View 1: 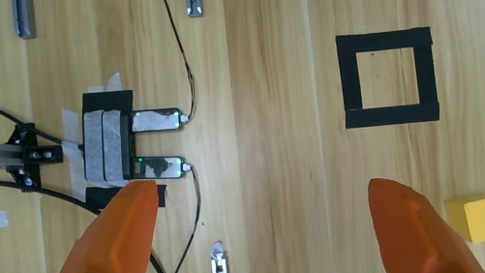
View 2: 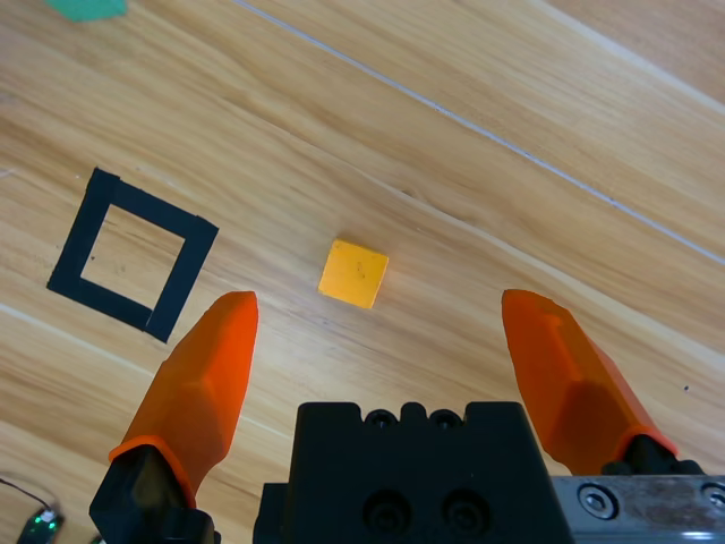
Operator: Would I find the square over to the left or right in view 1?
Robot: right
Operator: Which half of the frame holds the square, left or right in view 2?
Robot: left
